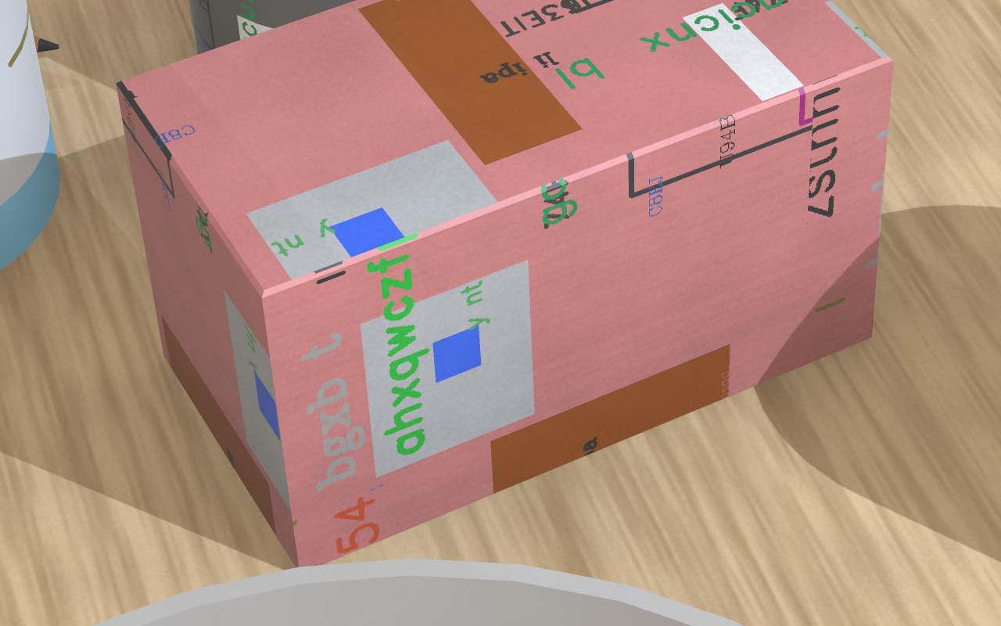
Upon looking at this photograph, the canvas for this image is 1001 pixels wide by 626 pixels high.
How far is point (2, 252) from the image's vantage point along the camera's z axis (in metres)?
0.54

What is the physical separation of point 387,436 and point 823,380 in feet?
0.30

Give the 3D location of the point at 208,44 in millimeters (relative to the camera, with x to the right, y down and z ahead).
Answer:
(-61, -56, 557)

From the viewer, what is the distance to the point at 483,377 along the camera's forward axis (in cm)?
47.2

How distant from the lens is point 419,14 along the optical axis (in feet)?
1.59

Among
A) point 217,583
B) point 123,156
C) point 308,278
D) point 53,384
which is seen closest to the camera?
point 308,278

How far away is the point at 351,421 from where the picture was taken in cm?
46.3

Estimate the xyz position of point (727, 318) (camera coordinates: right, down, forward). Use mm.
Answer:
(42, 1, 494)

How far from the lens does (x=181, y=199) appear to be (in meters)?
0.46

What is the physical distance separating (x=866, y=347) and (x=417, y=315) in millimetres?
106

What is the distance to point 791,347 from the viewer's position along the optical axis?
1.670 feet

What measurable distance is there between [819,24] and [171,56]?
0.17m

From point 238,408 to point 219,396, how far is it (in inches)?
0.46

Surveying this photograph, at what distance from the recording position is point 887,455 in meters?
0.50

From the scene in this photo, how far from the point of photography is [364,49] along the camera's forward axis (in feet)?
1.57

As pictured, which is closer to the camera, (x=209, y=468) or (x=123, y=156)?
(x=209, y=468)

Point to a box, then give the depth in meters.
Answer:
(498, 235), 0.452 meters

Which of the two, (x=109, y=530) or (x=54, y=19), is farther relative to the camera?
(x=54, y=19)
